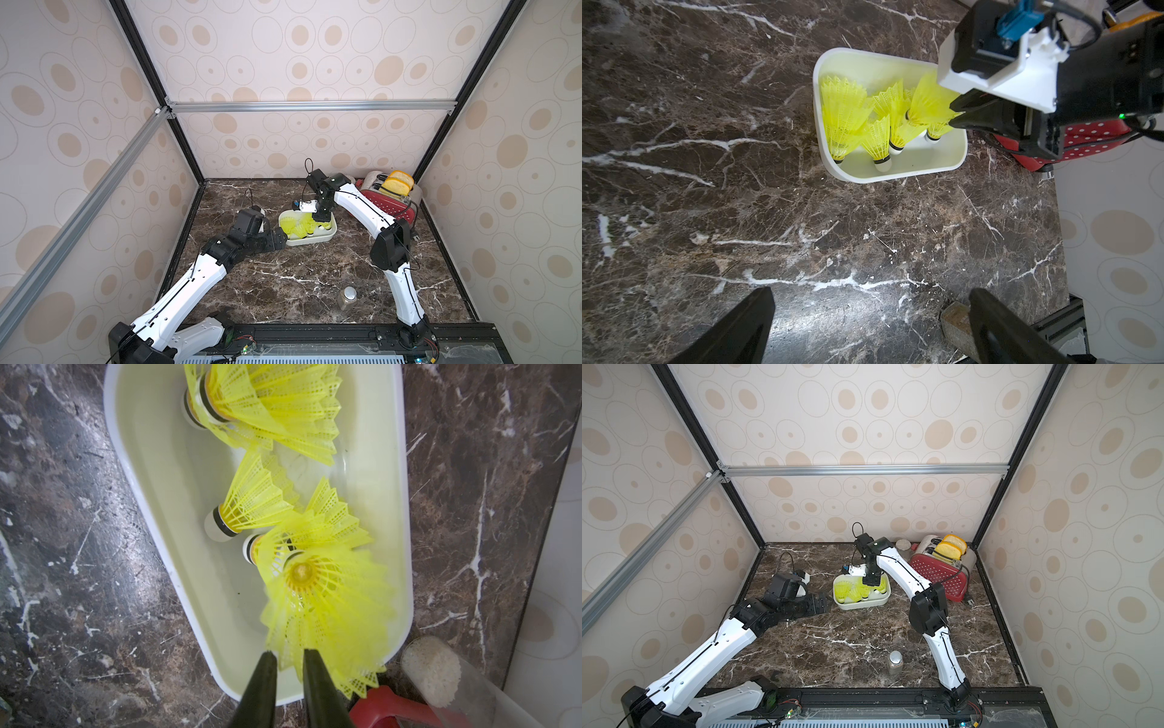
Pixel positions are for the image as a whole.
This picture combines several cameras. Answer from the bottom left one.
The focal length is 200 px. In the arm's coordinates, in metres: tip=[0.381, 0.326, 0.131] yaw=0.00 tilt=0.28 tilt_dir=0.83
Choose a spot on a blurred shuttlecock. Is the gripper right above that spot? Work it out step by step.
Blurred shuttlecock: pixel (317, 585)
Spot straight below the gripper: (269, 567)
Offset right in the picture ≈ 0.029 m
Offset up in the picture ≈ 0.010 m (measured in the arm's xy plane; from this camera angle, the point appears below the landing spot)
Picture right, in the arm's axes = (cos(yaw), sin(yaw)) = (cos(0.00), sin(0.00)) = (1.000, 0.000)
Picture up, in the arm's axes = (-sin(yaw), cos(yaw)) = (0.000, 1.000)
Move = offset right · picture right + offset up · picture up = 0.029 · (1.000, 0.000) + 0.010 · (0.000, 1.000) = (0.029, 0.010) m
Goal = tip + move = (0.381, 0.326) + (0.029, 0.010) = (0.410, 0.336) m
Distance to move = √(0.029² + 0.010²) = 0.031 m
Lined up (within 0.02 m)? 0.031 ≥ 0.02, so no
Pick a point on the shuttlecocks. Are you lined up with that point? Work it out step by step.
Shuttlecocks: pixel (251, 502)
Spot straight below the gripper: (269, 567)
Offset right in the picture ≈ -0.015 m
Offset up in the picture ≈ 0.064 m
Picture right, in the arm's axes = (cos(yaw), sin(yaw)) = (cos(0.00), sin(0.00)) = (1.000, 0.000)
Picture up, in the arm's axes = (-sin(yaw), cos(yaw)) = (0.000, 1.000)
Move = offset right · picture right + offset up · picture up = -0.015 · (1.000, 0.000) + 0.064 · (0.000, 1.000) = (-0.015, 0.064) m
Goal = tip + move = (0.381, 0.326) + (-0.015, 0.064) = (0.366, 0.390) m
Distance to move = √((-0.015)² + 0.064²) = 0.066 m
Lined up (within 0.02 m)? 0.066 ≥ 0.02, so no
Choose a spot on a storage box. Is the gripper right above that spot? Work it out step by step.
Storage box: pixel (148, 468)
Spot straight below the gripper: (269, 567)
Offset right in the picture ≈ -0.075 m
Offset up in the picture ≈ 0.083 m
Picture right, in the arm's axes = (cos(yaw), sin(yaw)) = (cos(0.00), sin(0.00)) = (1.000, 0.000)
Picture up, in the arm's axes = (-sin(yaw), cos(yaw)) = (0.000, 1.000)
Move = offset right · picture right + offset up · picture up = -0.075 · (1.000, 0.000) + 0.083 · (0.000, 1.000) = (-0.075, 0.083) m
Goal = tip + move = (0.381, 0.326) + (-0.075, 0.083) = (0.306, 0.409) m
Distance to move = √((-0.075)² + 0.083²) = 0.112 m
Lined up (within 0.02 m)? 0.112 ≥ 0.02, so no
